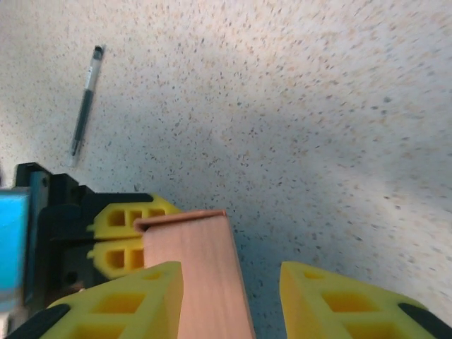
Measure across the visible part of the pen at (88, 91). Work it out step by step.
Actual size ≈ 14.0 cm
Edge pixels: (71, 163), (99, 46)
Size in the image = √((99 - 71)² + (163 - 46)²) = 120 px
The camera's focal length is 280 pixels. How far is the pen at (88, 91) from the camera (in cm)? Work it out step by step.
Distance from the camera = focal length · actual size / size in the image = 280 · 14.0 / 120 = 32.7 cm
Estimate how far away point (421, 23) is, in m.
0.19
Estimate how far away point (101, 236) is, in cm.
15.0
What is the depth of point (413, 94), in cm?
18.1
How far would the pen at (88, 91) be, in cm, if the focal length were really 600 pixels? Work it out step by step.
Distance from the camera = focal length · actual size / size in the image = 600 · 14.0 / 120 = 70.0 cm
